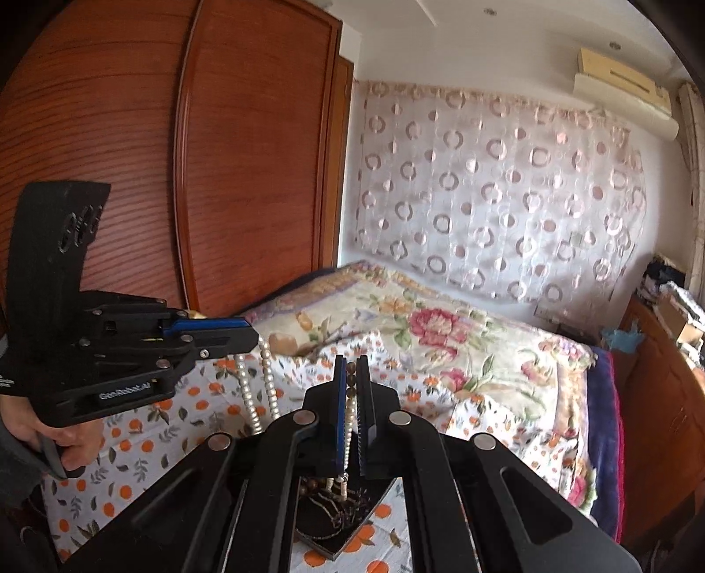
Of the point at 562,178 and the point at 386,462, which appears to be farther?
the point at 562,178

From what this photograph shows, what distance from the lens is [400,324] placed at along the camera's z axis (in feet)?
3.528

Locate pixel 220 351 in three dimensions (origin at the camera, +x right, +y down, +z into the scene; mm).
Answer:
(-76, 31, 144)

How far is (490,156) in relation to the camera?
4.904 ft

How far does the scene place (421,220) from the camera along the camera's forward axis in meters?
1.957

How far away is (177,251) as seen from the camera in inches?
30.60

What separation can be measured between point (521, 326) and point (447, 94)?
1.650 meters

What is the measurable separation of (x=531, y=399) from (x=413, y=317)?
0.595 meters

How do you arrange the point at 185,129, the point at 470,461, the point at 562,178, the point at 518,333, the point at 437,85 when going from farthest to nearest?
the point at 437,85 > the point at 562,178 > the point at 518,333 > the point at 185,129 > the point at 470,461

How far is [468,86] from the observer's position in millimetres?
1359

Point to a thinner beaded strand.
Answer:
(348, 423)

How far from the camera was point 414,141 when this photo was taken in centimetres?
175.0

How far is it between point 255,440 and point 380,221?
2204 millimetres

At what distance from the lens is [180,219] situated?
71.5 centimetres

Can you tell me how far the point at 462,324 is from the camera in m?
1.090

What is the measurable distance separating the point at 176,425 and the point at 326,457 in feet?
1.157

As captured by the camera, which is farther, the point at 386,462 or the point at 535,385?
the point at 535,385

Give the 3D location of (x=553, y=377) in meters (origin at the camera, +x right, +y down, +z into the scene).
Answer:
(0.763, 0.303, 0.782)
